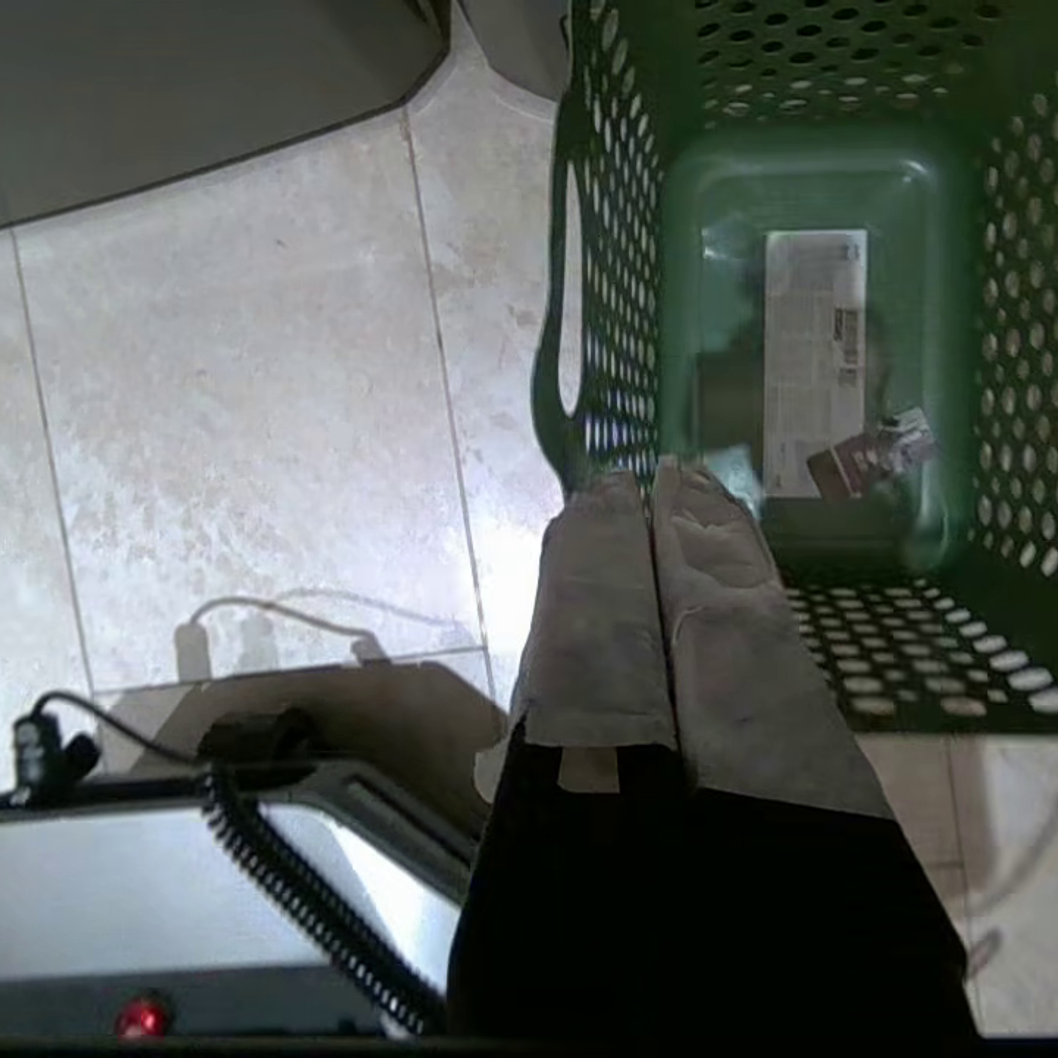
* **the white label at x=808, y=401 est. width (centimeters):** 6.8
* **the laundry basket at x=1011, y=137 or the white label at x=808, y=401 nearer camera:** laundry basket
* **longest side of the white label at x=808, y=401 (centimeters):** 18.3
